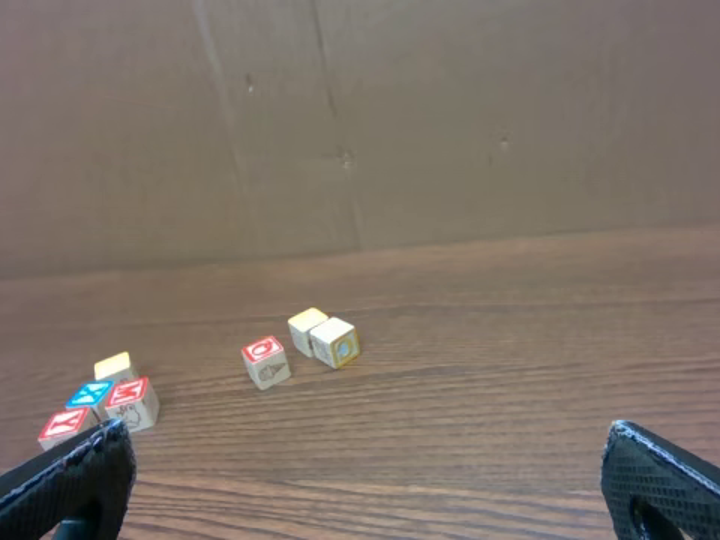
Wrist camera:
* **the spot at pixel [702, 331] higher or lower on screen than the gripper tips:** Higher.
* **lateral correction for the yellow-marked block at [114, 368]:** Left.
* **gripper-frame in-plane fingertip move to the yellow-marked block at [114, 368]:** Left: 22.9 centimeters, then down: 19.3 centimeters.
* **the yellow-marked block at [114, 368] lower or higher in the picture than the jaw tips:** Higher.
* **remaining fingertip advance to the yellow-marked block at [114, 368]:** 28.8 centimeters.
